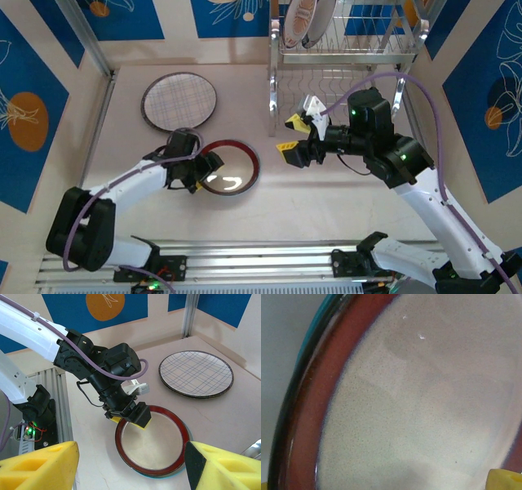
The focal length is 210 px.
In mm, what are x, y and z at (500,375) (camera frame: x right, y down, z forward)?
(87, -13, 163)

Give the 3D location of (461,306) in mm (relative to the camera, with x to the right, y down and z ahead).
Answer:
(41, -49, 121)

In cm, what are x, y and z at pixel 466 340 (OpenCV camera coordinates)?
(4.8, -3.2, 13.2)

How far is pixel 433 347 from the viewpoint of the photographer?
0.397ft

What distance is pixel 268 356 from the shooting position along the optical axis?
8.8cm

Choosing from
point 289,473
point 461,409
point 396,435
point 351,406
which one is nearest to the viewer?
point 289,473

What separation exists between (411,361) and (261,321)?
71mm

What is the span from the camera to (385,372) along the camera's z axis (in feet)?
0.360

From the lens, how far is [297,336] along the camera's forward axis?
0.091 meters

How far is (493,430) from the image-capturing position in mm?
185

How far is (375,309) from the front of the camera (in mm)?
94

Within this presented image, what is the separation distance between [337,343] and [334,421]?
0.122 feet

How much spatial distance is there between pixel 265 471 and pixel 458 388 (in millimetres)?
123

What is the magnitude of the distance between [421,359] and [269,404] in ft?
0.260

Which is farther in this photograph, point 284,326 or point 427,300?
point 427,300

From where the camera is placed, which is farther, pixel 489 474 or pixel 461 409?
pixel 461 409

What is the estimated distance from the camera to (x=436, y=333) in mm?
119

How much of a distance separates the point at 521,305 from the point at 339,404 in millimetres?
144

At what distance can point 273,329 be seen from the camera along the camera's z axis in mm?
86

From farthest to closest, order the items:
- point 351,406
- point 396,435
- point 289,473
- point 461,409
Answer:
point 461,409 > point 396,435 > point 351,406 > point 289,473

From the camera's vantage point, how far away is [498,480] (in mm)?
80

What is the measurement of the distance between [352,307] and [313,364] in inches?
1.10

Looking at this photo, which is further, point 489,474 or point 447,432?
point 447,432
